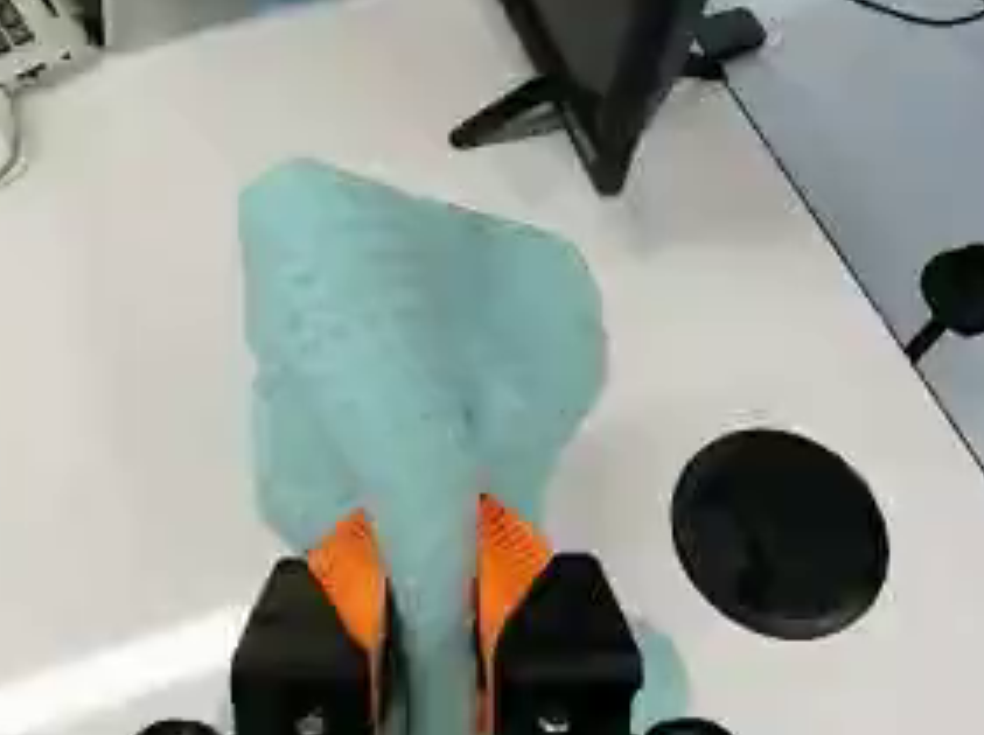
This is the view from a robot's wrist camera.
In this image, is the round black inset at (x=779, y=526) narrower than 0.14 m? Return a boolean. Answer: true
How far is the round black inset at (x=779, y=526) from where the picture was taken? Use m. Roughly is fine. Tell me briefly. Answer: The round black inset at (x=779, y=526) lies at roughly 0.35 m from the camera.
